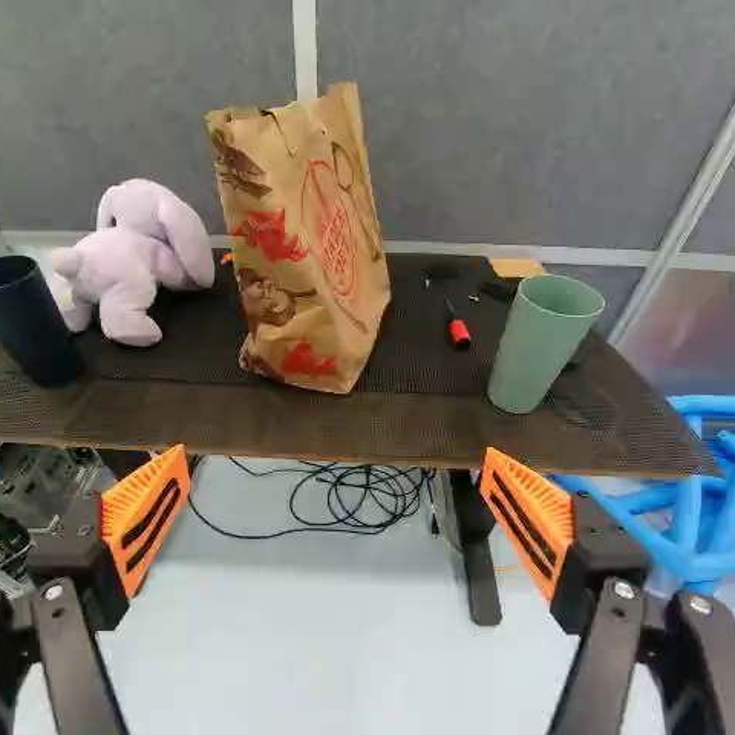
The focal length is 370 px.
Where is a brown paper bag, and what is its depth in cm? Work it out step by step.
Location: (317, 291)
Edges: (285, 105), (323, 392)
Size in pixels = sqrt((323 - 285)**2 + (392 - 105)**2) = 290 px
Actual size ~ 34.0 cm
Depth = focal length * actual size / size in pixels = 370 * 34.0 / 290 = 43.4 cm
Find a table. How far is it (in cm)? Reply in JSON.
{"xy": [427, 352], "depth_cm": 60.3}
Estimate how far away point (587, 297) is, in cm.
42.4
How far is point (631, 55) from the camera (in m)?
0.709
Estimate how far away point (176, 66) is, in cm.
77.3
